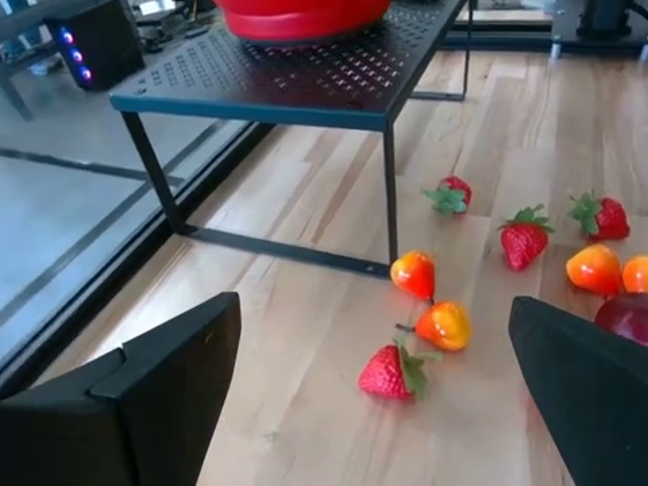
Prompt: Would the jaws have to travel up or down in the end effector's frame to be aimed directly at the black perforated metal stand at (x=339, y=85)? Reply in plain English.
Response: In the gripper frame, the vertical direction toward the black perforated metal stand at (x=339, y=85) is up.

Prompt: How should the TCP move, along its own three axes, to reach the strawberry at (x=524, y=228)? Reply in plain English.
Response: Measured from the fingertips in the gripper's own frame, the strawberry at (x=524, y=228) lies 12.6 cm right, 4.2 cm down and 21.2 cm forward.

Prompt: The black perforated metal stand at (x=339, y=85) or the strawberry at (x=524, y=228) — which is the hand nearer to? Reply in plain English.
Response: Of the black perforated metal stand at (x=339, y=85) and the strawberry at (x=524, y=228), the manipulator's fingertips sit nearer to the black perforated metal stand.

